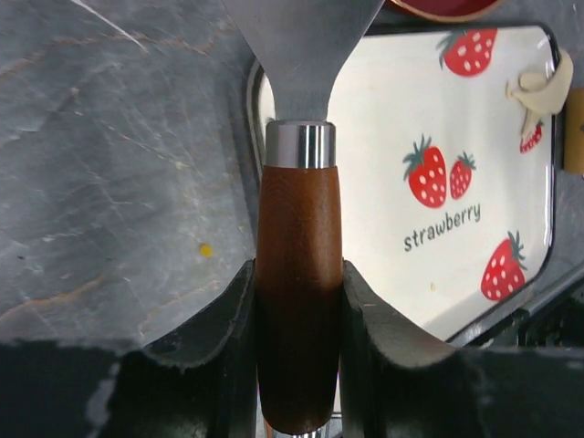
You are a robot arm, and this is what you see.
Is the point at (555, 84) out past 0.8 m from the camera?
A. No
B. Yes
A. No
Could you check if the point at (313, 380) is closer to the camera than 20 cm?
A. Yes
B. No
A. Yes
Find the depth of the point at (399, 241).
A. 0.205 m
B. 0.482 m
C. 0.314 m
C. 0.314 m
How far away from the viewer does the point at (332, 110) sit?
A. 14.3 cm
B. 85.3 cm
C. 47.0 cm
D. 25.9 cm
D. 25.9 cm
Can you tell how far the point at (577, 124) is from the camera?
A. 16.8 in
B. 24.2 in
A. 16.8 in
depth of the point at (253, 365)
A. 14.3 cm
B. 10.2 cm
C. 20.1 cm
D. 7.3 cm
B. 10.2 cm
